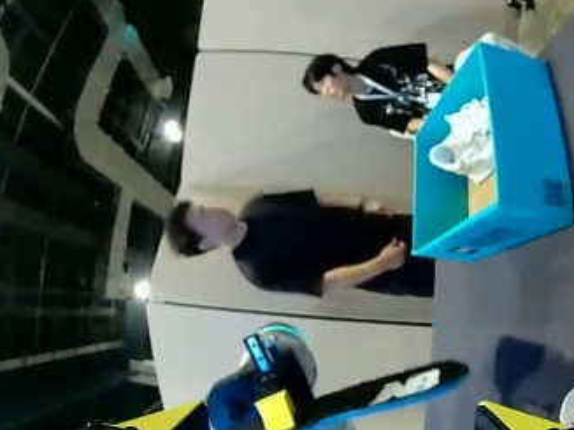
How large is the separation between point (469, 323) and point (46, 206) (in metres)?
4.53

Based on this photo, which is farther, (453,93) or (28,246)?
(28,246)

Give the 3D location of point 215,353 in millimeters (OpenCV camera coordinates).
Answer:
(-378, 681, 1747)

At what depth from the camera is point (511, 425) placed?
7.4cm

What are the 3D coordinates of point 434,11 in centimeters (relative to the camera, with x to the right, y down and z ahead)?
(81.3, -126.6, 186.1)

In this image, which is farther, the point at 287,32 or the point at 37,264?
the point at 37,264

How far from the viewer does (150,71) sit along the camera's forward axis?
15.326ft

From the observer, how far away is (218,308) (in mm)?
1697

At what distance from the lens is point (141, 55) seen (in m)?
4.35

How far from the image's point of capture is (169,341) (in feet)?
5.76

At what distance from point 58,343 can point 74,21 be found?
3.97 meters

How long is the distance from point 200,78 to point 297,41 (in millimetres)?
592

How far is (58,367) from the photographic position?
13.332ft

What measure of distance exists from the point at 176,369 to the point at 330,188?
1.30 meters

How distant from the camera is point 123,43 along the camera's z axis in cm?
401.2

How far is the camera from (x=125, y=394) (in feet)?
17.13

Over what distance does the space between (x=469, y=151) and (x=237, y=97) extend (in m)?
1.65

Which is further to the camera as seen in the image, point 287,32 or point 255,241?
point 287,32

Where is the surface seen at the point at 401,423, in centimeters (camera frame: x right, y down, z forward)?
(60.3, 113.5, 171.6)

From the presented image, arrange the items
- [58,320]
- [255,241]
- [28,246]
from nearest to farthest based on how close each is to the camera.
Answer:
[255,241], [28,246], [58,320]

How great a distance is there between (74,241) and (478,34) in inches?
194.82

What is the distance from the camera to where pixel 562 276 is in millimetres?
425

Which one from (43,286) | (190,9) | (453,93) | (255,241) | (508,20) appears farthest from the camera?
(190,9)
